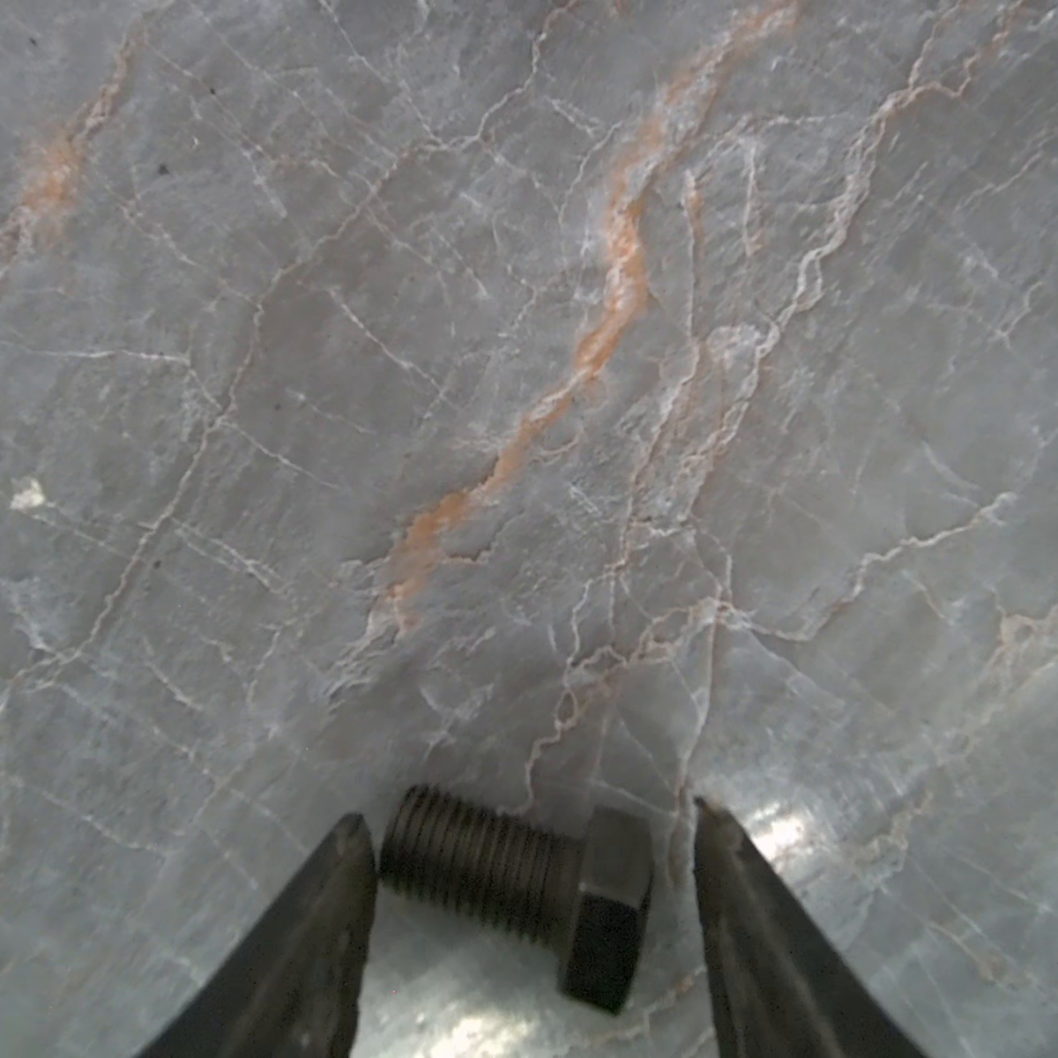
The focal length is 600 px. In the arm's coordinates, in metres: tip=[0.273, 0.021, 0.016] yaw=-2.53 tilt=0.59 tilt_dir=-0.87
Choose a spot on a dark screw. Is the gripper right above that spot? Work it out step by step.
Dark screw: at (516, 880)
Spot straight below the gripper: (525, 849)
Gap right in the picture ~ -0.001 m
Gap up in the picture ~ -0.002 m
Picture right, in the arm's axes = (cos(yaw), sin(yaw)) = (cos(-2.53), sin(-2.53)) = (-0.819, -0.574)
Picture up, in the arm's axes = (-sin(yaw), cos(yaw)) = (0.574, -0.819)
Move = gap right * picture right + gap up * picture up = -0.001 * (-0.819, -0.574) + (-0.002) * (0.574, -0.819) = (0.000, 0.002) m
Target = tip + move = (0.273, 0.021) + (0.000, 0.002) = (0.273, 0.023) m
Length of the move = sqrt(0.000**2 + 0.002**2) = 0.002 m
Lined up (within 0.02 m)? 0.002 < 0.02, so yes
